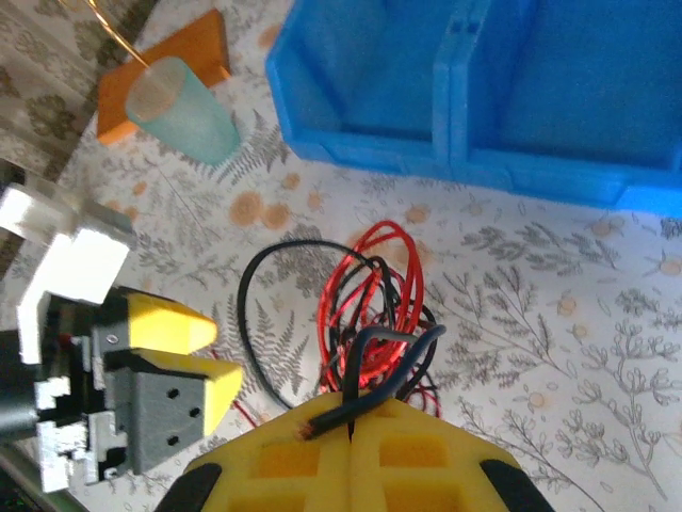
Is the width of the teal cup at <168, 101> above 10 centimetres? Yes or no?
=> No
Taking depth into account, what's the distance between the teal cup at <168, 101> and the orange block at <199, 43> in centimetres?
=> About 21.4 centimetres, straight-line.
please estimate depth for the blue bin at <538, 98>
(Unit: centimetres)
=> It's roughly 34.3 centimetres from the lens.
For this image, determine the depth of the orange block at <199, 43>. (Unit: centimetres)
=> It's about 54.4 centimetres away.
depth of the teal cup at <168, 101>
(Unit: centimetres)
=> The camera is 38.3 centimetres from the teal cup at <168, 101>.
